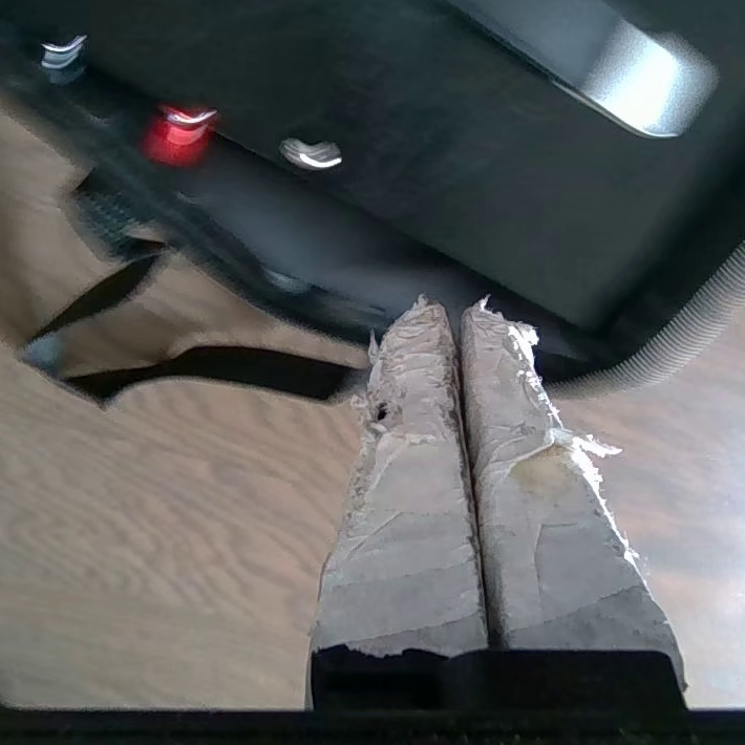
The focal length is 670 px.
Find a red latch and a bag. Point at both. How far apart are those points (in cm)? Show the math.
Red latch: pixel (179, 129), depth: about 21.9 cm
Bag: pixel (534, 148), depth: about 23.9 cm
Gap across the image: about 12.0 cm
Depth gap = 23.9 - 21.9 = 2.0 cm
Total distance = sqrt(gap across the image^2 + depth gap^2) = sqrt(12.0^2 + 2.0^2) = 12.2 cm
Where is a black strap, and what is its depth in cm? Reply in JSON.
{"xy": [246, 365], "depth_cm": 39.5}
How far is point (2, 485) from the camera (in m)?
0.436
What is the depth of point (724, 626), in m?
0.551
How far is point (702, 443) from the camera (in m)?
0.468
